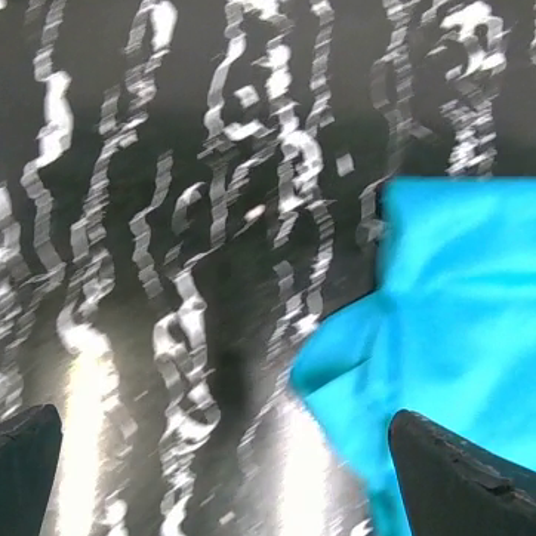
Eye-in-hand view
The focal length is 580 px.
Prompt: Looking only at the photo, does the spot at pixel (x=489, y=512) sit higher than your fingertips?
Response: no

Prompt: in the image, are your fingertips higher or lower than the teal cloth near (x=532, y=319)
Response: lower

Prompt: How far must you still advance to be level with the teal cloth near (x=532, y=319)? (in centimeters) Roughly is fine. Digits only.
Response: 13

